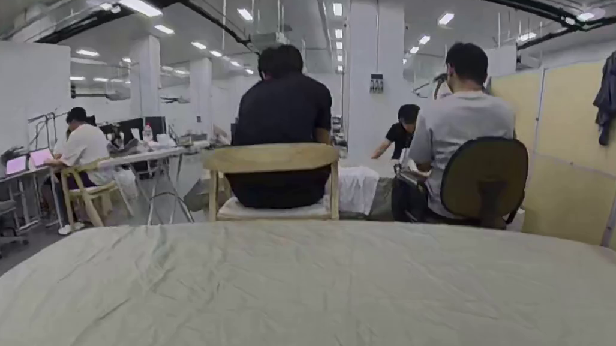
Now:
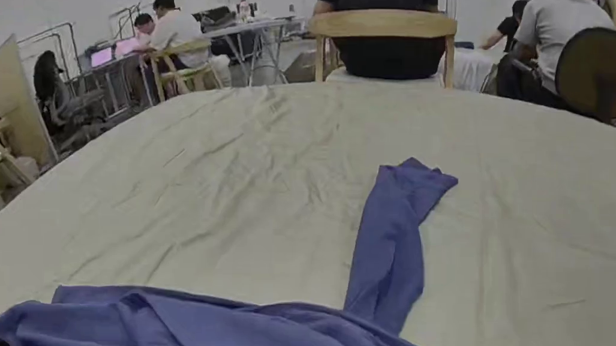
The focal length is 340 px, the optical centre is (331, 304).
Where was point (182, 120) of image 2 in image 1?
[80, 267]
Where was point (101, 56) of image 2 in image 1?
[16, 164]
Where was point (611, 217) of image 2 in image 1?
out of view
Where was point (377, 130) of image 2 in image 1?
[255, 289]
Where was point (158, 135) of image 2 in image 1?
[55, 285]
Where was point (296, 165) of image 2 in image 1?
[177, 341]
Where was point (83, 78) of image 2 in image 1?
out of view
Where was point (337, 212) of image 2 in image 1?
out of view
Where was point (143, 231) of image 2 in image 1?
out of view
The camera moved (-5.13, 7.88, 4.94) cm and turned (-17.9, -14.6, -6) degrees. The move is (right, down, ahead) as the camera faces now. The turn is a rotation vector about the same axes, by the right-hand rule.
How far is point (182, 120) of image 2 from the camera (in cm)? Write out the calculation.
In image 1: (80, 267)
Lens distortion: too large to triangulate
Depth by eye ≈ 72.1 cm
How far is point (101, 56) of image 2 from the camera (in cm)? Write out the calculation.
In image 1: (16, 164)
Lens distortion: too large to triangulate
Depth by eye ≈ 256.9 cm
